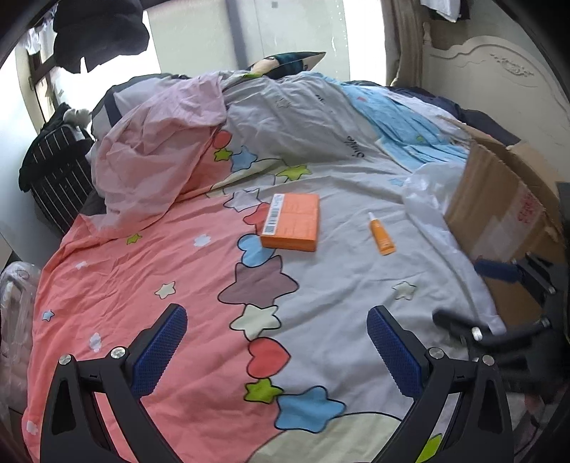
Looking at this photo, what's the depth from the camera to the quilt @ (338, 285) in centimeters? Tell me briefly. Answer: Maybe 25.6 cm.
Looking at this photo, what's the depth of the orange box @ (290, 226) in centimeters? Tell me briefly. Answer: Maybe 30.1 cm.
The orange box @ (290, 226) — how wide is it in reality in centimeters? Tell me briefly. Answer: About 7.6 cm, judging by the image.
